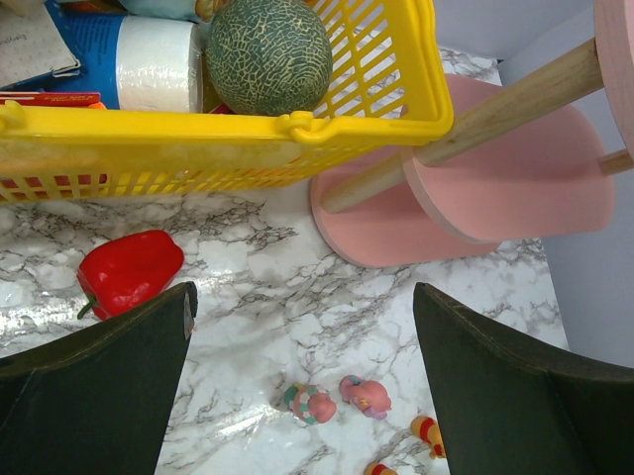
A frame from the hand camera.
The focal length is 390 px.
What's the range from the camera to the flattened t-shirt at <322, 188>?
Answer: I don't see any flattened t-shirt in this image.
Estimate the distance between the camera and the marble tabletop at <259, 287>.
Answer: 45.7 centimeters.
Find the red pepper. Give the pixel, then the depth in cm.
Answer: <130, 272>, 33.2 centimeters
